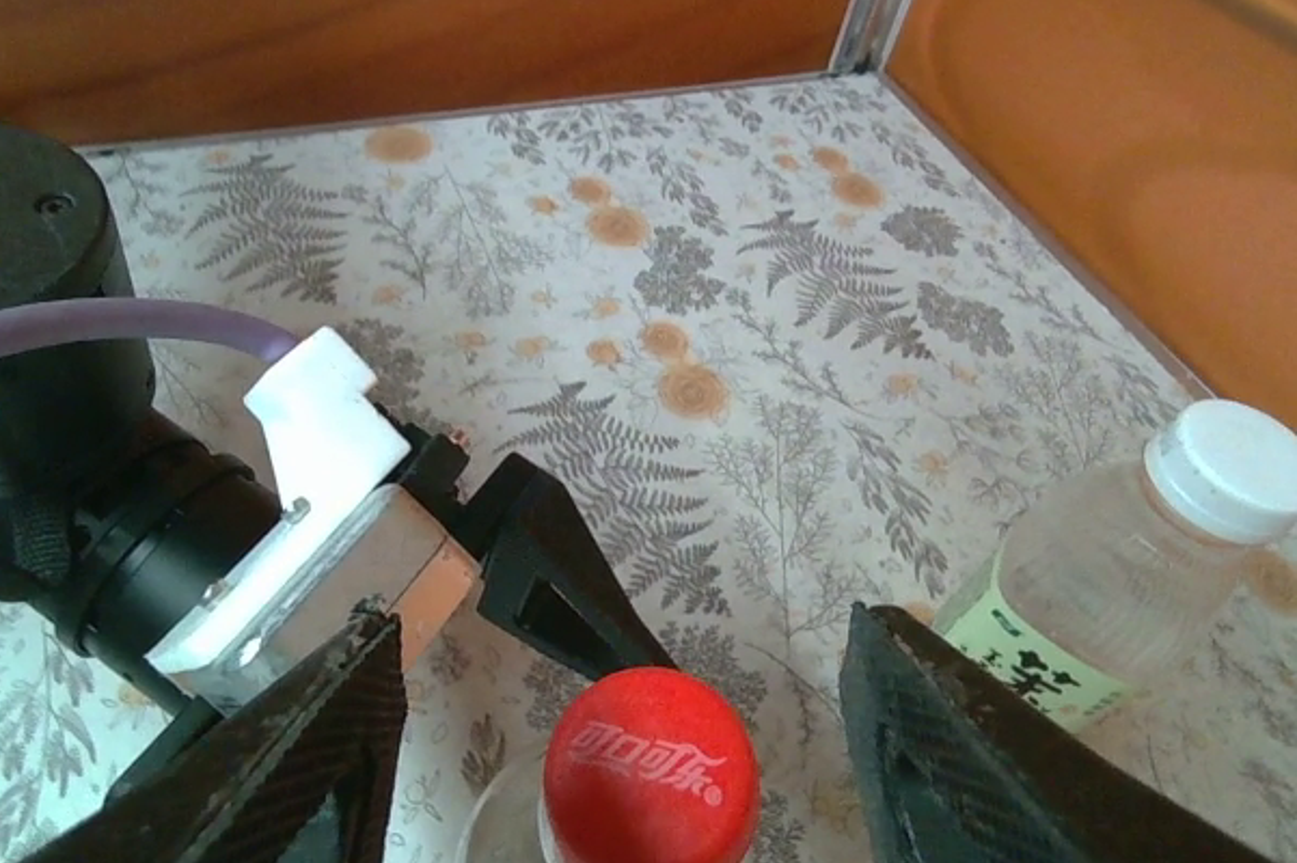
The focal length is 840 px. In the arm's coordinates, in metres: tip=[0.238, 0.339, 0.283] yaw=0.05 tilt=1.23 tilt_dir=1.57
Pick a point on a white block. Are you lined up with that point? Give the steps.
White block: at (329, 495)
Going straight down, the gripper lands at: (598, 736)
Offset right in the picture ≈ -0.048 m
Offset up in the picture ≈ 0.045 m
Picture right, in the arm's axes = (cos(yaw), sin(yaw)) = (cos(0.05), sin(0.05)) = (0.999, 0.050)
Picture up, in the arm's axes = (-sin(yaw), cos(yaw)) = (-0.050, 0.999)
Move = offset right × picture right + offset up × picture up = -0.048 × (0.999, 0.050) + 0.045 × (-0.050, 0.999) = (-0.050, 0.043) m
Goal = tip + move = (0.238, 0.339) + (-0.050, 0.043) = (0.188, 0.382) m
Distance to move = √((-0.050)² + 0.043²) = 0.066 m
Lined up (within 0.02 m)? 0.066 ≥ 0.02, so no
